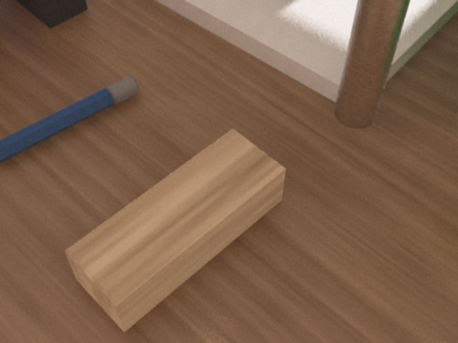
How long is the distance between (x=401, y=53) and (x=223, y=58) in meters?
0.082

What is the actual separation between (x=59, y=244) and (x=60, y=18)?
129mm

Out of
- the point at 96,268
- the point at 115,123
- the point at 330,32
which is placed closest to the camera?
the point at 96,268

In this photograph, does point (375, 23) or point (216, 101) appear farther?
point (216, 101)

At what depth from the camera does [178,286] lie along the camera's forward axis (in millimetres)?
209

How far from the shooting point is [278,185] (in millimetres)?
221

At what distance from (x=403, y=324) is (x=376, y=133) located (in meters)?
0.086

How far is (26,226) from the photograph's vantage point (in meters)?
0.225

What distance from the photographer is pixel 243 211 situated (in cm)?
21.2

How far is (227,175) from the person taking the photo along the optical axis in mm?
214

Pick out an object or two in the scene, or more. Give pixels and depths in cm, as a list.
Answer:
- block (176, 227): 20.0 cm

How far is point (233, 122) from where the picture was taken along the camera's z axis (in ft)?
0.850

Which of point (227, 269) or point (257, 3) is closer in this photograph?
point (227, 269)

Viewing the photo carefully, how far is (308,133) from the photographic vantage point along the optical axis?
25.6cm

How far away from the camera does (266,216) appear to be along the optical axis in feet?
0.751

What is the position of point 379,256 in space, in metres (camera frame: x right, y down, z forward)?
(0.055, 0.031, 0.219)

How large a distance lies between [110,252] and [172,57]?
4.79 inches

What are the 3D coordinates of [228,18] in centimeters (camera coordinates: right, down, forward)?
(0.0, -7.3, 28.6)
